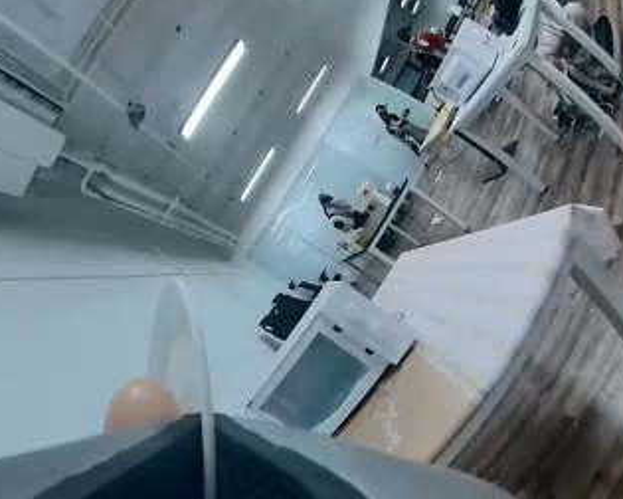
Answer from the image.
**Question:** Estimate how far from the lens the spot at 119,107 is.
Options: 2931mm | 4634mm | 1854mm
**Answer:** 1854mm

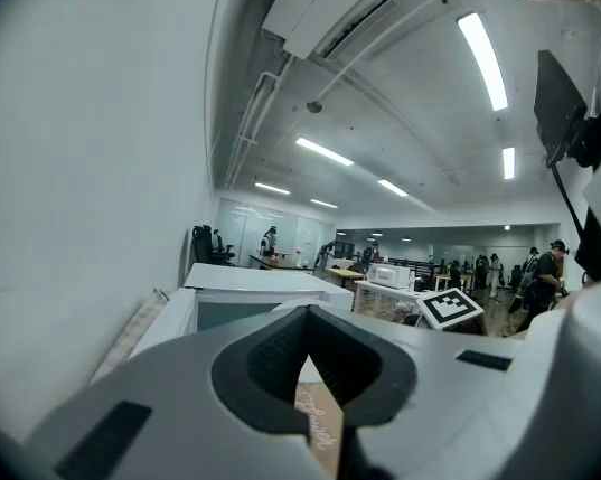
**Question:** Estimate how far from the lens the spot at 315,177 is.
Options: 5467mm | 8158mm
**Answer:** 5467mm

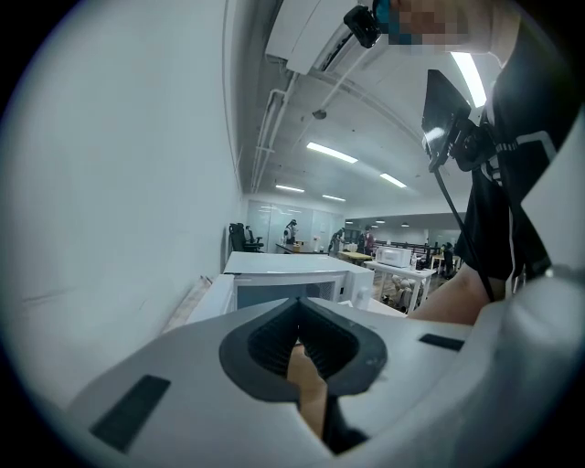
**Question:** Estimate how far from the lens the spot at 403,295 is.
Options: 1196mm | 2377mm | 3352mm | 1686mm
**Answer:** 1686mm

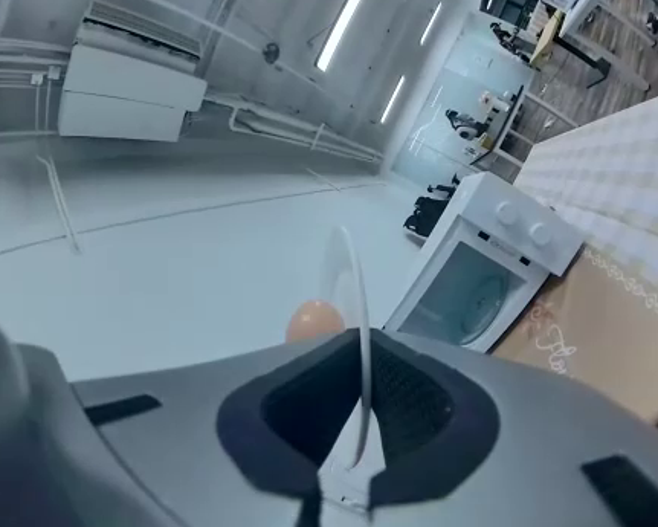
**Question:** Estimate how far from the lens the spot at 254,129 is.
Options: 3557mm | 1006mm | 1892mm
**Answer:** 1892mm

